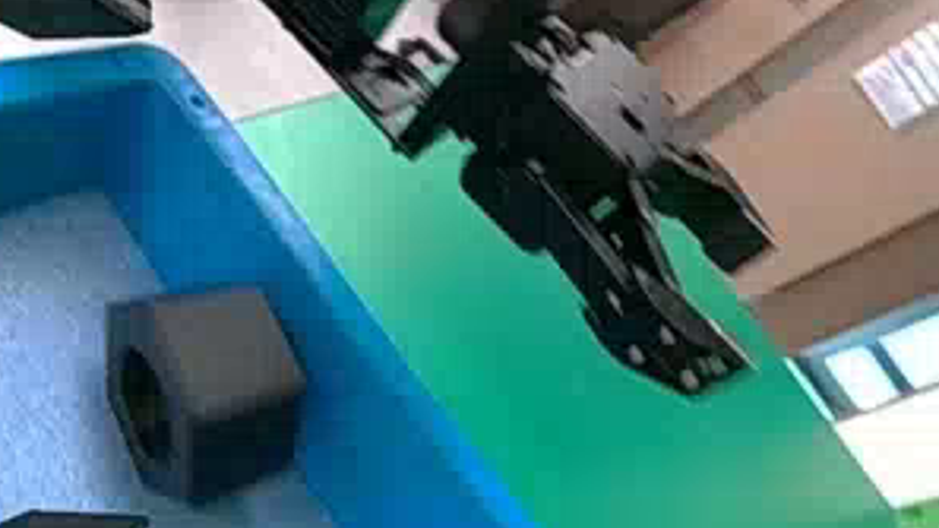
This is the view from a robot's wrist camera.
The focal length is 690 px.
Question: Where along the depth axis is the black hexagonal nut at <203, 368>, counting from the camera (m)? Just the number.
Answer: 0.27

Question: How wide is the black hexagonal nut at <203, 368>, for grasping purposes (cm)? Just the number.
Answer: 9

